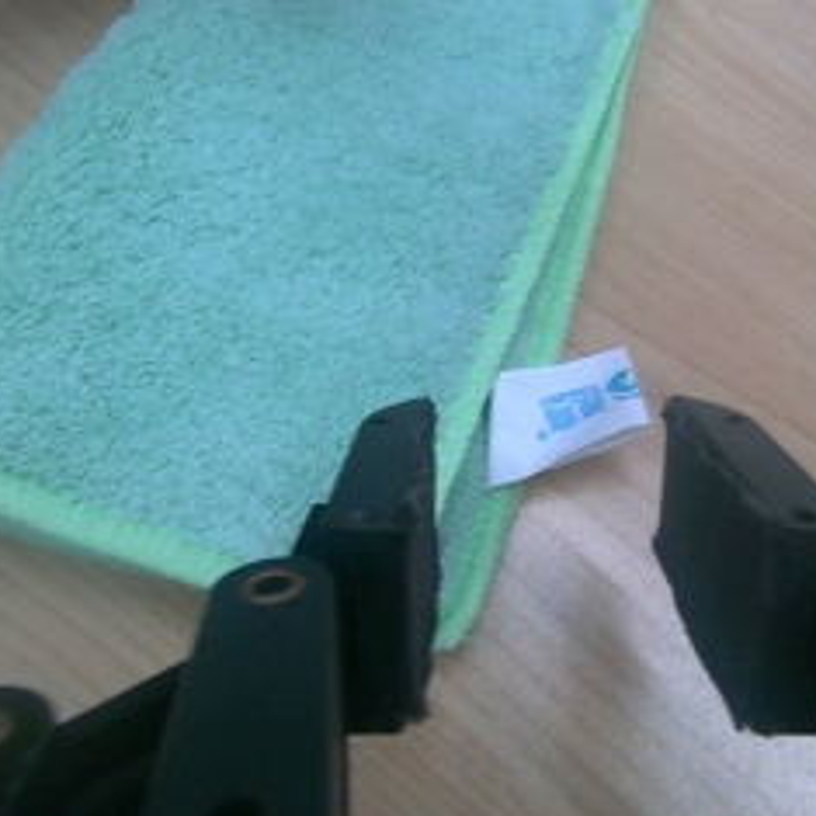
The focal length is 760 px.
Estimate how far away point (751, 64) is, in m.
0.199
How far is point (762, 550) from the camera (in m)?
0.074
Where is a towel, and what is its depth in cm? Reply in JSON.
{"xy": [262, 251], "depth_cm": 16.5}
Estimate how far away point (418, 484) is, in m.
0.083
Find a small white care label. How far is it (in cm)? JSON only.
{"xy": [571, 411], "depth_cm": 15.0}
